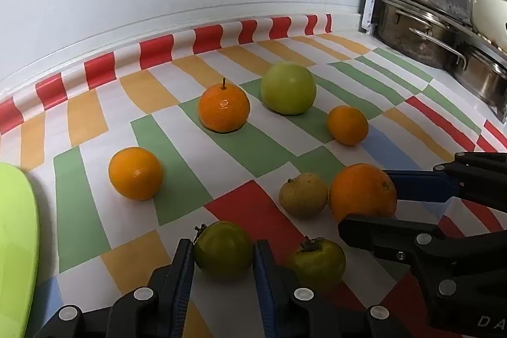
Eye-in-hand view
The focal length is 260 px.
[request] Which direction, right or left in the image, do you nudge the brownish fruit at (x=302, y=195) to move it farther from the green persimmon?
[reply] Right.
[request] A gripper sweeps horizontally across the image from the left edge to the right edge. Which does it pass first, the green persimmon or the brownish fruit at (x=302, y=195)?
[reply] The green persimmon.
